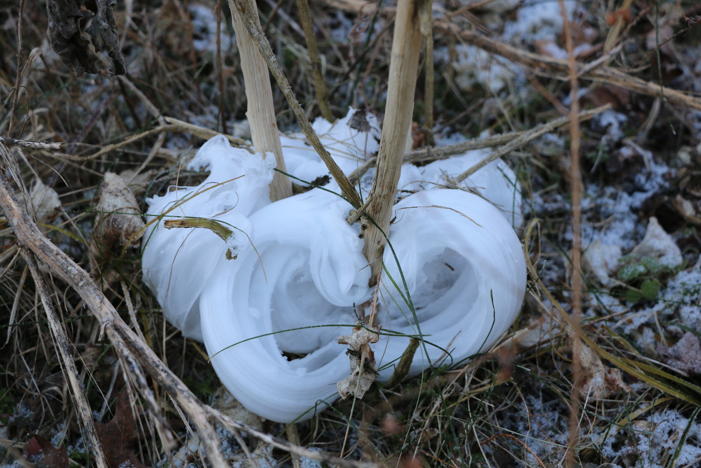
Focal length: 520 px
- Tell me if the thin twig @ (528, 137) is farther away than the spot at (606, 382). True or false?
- true
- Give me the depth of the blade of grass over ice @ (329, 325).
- roughly 14.7 cm
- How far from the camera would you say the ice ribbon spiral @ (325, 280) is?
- roughly 15.3 cm
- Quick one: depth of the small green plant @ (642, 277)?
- roughly 18.8 cm
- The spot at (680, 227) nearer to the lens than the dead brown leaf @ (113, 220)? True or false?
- false
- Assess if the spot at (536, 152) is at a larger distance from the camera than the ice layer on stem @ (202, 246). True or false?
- true
